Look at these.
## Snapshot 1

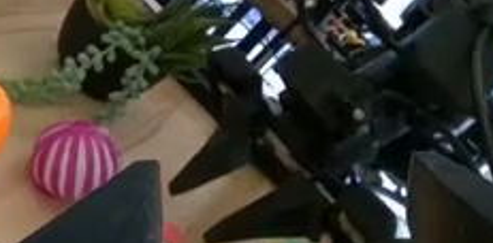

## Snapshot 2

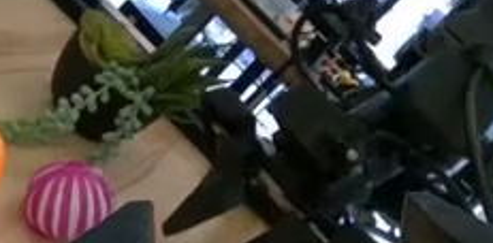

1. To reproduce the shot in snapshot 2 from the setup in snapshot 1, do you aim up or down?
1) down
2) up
2)
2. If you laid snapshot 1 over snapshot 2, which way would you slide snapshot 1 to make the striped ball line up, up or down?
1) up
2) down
2)
